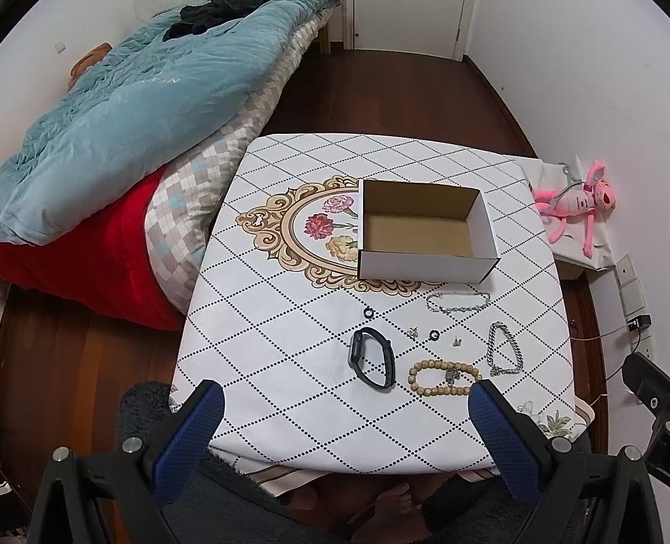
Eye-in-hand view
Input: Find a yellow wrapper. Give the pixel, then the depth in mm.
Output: I can't find the yellow wrapper in this picture.
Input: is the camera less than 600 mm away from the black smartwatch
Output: Yes
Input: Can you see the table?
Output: Yes
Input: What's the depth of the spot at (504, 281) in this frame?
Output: Roughly 387 mm
